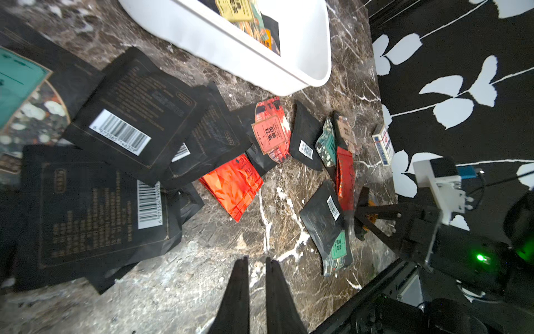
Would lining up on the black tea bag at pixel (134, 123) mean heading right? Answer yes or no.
no
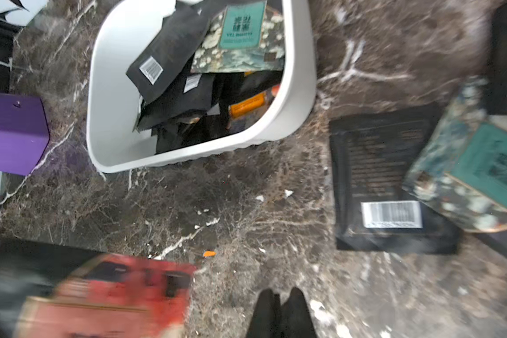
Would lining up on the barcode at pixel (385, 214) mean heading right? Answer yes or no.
yes
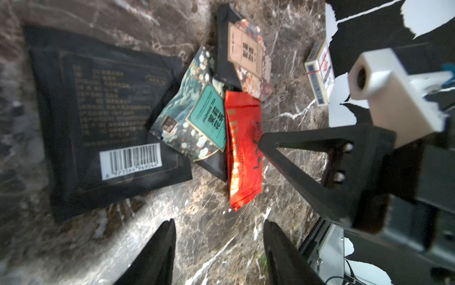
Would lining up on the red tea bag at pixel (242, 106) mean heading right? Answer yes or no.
yes
